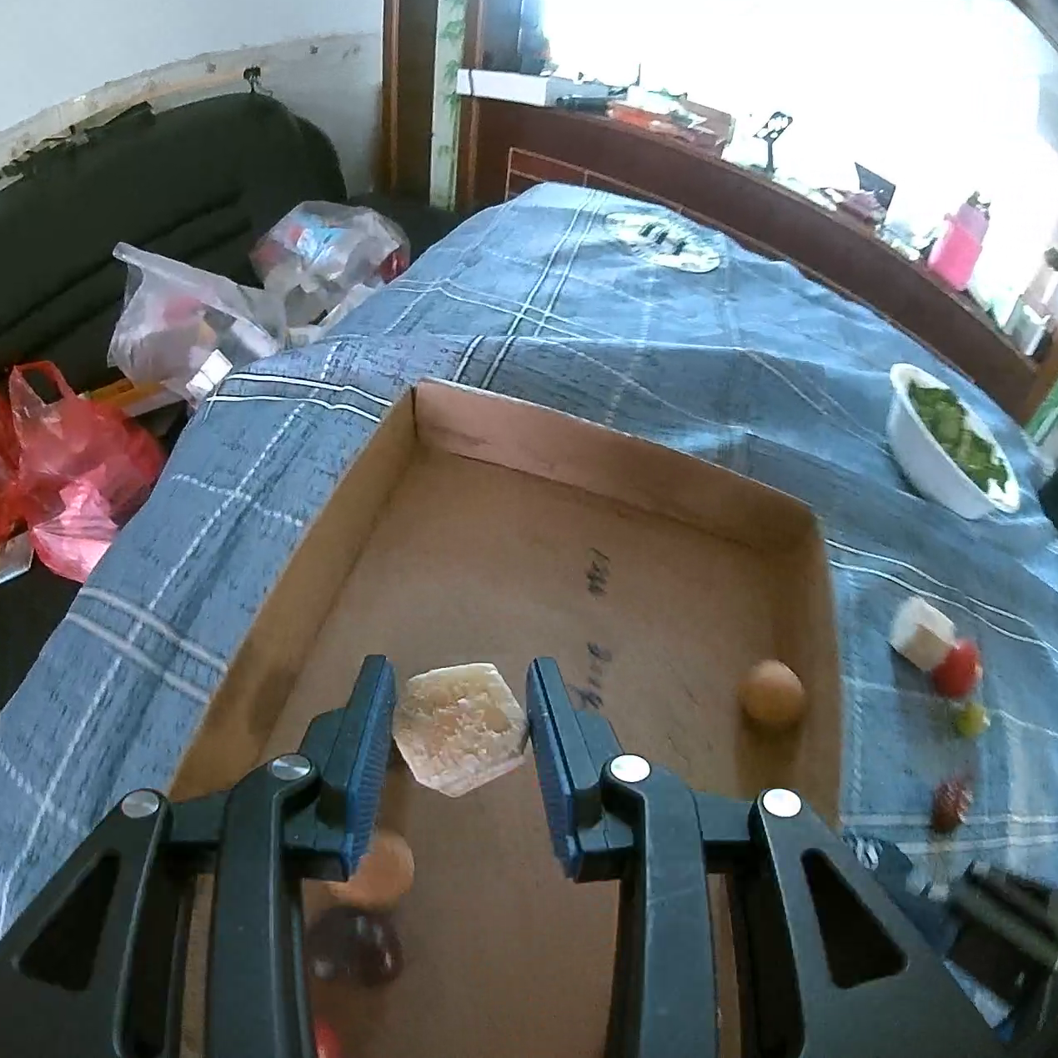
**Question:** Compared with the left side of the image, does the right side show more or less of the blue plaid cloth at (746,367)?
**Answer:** More

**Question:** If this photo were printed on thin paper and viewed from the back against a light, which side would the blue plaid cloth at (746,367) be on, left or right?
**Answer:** Left

